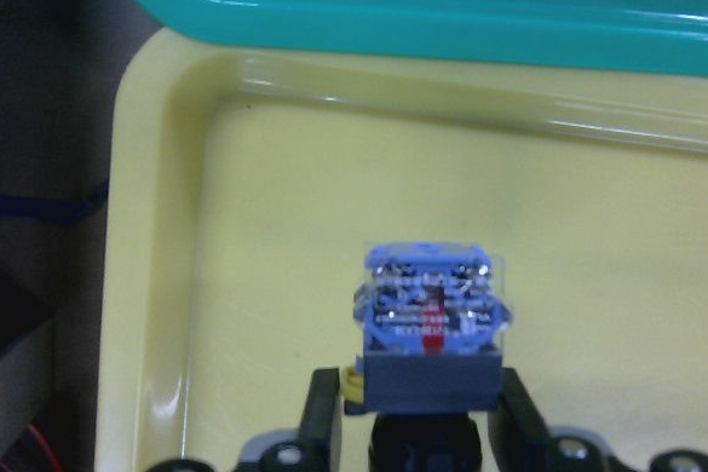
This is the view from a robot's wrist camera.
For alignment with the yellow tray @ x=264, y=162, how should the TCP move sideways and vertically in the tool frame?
left: 2.1 in / up: 2.7 in
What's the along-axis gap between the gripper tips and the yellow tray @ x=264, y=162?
2.1 in
